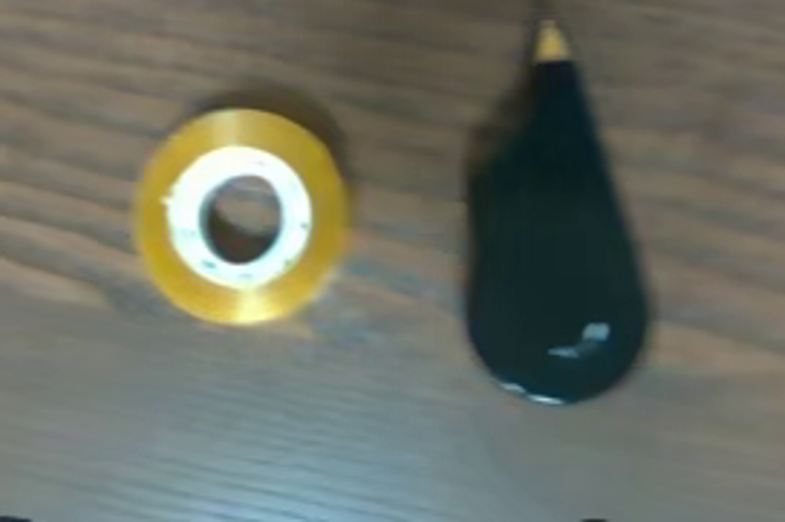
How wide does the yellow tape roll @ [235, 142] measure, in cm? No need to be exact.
5
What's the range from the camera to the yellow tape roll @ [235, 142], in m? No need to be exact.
0.24
